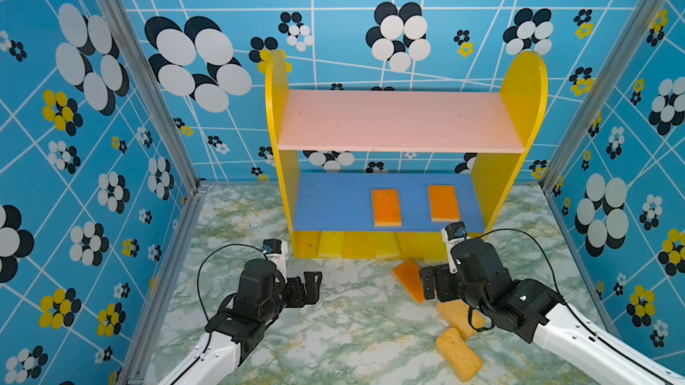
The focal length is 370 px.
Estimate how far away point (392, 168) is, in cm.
124.8
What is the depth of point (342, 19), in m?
0.881
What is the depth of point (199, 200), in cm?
120.8
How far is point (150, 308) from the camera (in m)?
1.006
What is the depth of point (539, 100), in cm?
66.5
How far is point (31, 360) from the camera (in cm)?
64.8
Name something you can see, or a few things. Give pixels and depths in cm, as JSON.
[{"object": "yellow sponge", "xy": [331, 244], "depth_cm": 105.4}]
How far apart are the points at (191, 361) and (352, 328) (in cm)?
46.1
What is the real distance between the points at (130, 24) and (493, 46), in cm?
88.1
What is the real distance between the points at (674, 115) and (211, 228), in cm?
118.5
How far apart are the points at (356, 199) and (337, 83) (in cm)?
32.1
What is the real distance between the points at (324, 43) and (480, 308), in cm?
72.0
